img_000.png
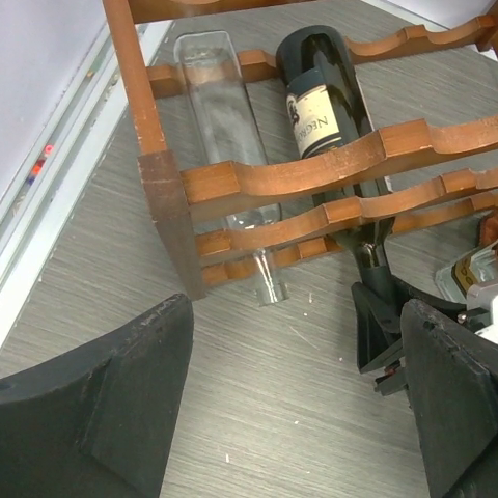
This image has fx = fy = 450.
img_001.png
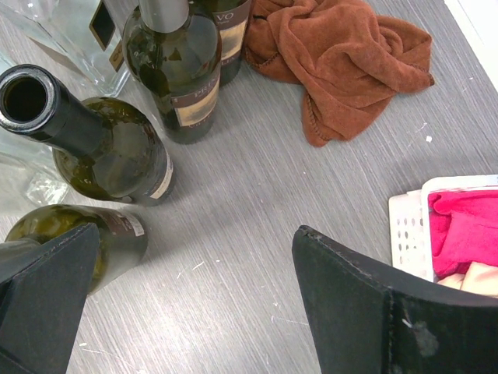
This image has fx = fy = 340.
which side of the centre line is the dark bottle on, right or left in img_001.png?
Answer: left
